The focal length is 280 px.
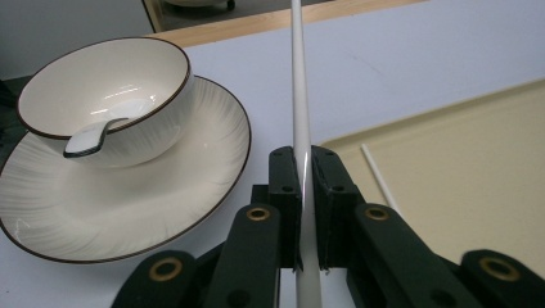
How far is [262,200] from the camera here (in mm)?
85

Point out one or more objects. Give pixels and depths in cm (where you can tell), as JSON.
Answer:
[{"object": "white bowl", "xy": [103, 77], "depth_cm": 23.0}, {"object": "spoon", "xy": [97, 135], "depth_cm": 14.5}, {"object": "plate", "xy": [127, 198], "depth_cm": 21.3}, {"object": "thin white chopstick", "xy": [298, 77]}]

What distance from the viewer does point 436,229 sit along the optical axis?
0.195 m

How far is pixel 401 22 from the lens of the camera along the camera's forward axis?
38.3 cm

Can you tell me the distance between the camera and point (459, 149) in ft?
0.782

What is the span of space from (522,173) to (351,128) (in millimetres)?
138

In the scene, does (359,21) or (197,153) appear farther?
(359,21)

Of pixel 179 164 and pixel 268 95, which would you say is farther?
pixel 268 95

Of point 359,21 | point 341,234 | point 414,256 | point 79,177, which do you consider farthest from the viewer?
point 359,21

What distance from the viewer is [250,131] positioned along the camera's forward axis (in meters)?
0.218

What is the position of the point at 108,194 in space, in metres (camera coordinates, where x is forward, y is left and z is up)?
(0.215, 0.127, -0.031)

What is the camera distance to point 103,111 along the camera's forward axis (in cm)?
23.3

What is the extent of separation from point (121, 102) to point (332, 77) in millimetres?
212

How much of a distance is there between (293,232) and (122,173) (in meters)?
0.195

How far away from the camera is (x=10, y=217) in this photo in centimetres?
18.3

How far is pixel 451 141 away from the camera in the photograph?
0.244 meters

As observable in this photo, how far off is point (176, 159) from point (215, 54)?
167mm

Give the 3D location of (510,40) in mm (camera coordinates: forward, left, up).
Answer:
(347, -299, 143)
